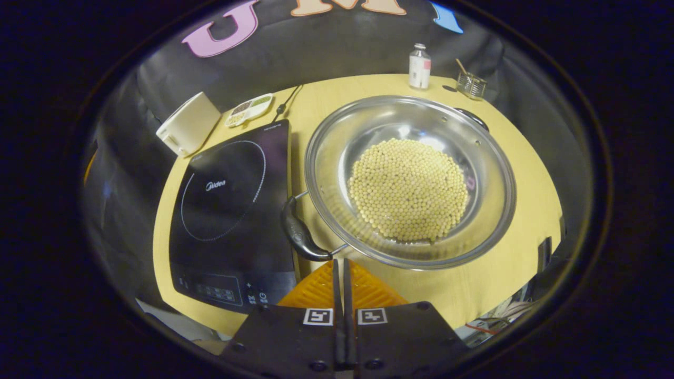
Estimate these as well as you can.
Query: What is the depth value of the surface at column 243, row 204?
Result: around 19.3 cm
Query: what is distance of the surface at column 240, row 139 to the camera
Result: around 25.6 cm
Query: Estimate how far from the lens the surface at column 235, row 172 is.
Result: around 21.9 cm
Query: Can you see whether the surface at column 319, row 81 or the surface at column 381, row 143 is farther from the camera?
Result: the surface at column 319, row 81
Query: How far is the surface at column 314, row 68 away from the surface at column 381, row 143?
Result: around 42.4 cm
